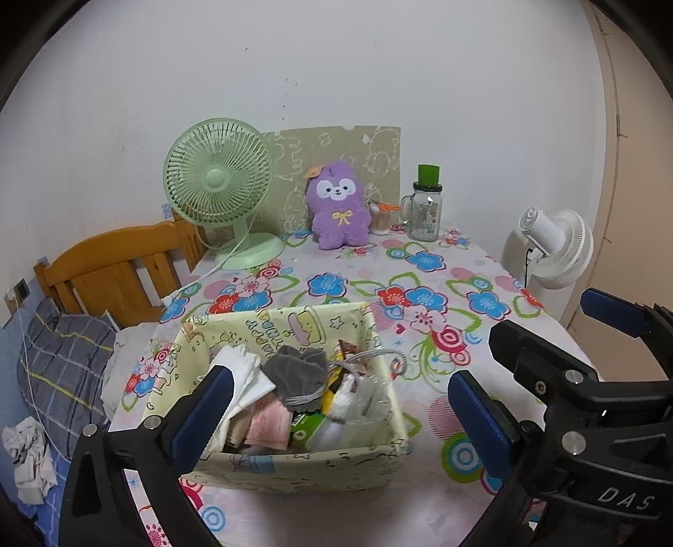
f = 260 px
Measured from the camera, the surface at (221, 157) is 37.3 centimetres away.
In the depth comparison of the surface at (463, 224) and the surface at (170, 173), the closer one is the surface at (170, 173).
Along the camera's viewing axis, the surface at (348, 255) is 55.9 centimetres out.
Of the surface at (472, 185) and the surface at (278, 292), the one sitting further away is the surface at (472, 185).
